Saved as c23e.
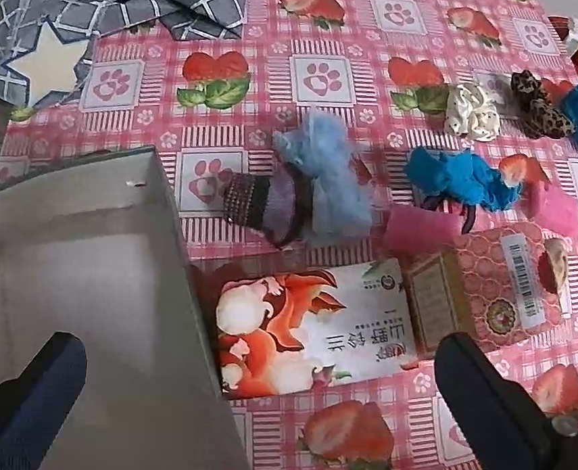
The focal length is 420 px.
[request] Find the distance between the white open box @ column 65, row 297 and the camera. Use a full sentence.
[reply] In camera coordinates, the white open box @ column 65, row 297 has a depth of 0.349 m.
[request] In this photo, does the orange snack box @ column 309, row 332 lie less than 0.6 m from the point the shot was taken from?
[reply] yep
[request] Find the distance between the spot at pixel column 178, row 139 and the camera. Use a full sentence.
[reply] The spot at pixel column 178, row 139 is at a depth of 0.415 m.
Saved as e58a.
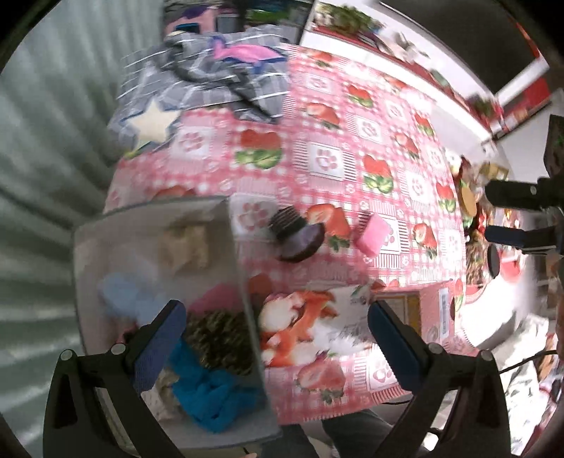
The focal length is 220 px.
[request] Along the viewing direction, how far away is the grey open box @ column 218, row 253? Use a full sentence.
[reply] The grey open box @ column 218, row 253 is at a depth of 0.296 m.
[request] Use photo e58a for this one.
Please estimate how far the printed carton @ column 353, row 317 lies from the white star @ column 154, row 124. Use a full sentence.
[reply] The vector from the printed carton @ column 353, row 317 to the white star @ column 154, row 124 has a length of 0.440 m.
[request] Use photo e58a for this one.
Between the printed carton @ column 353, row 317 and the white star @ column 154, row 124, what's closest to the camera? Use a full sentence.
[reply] The printed carton @ column 353, row 317 and the white star @ column 154, row 124 differ in depth, and the closer of them is the printed carton.
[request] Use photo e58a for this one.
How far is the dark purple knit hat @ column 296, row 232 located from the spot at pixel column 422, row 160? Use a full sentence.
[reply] The dark purple knit hat @ column 296, row 232 and the spot at pixel column 422, row 160 are 0.442 m apart.
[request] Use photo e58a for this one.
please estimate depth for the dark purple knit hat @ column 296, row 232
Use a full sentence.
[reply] From where the picture was taken, the dark purple knit hat @ column 296, row 232 is about 0.282 m away.
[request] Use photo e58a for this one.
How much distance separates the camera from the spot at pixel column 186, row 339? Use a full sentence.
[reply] The spot at pixel column 186, row 339 is at a depth of 0.219 m.
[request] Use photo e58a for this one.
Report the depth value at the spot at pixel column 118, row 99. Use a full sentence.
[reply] The spot at pixel column 118, row 99 has a depth from the camera of 0.297 m.
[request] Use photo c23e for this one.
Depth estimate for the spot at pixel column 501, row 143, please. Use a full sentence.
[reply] The spot at pixel column 501, row 143 is at a depth of 0.453 m.
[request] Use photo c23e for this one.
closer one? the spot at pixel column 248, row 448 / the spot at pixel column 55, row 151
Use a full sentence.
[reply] Between the spot at pixel column 248, row 448 and the spot at pixel column 55, row 151, the lens is nearest to the spot at pixel column 248, row 448.
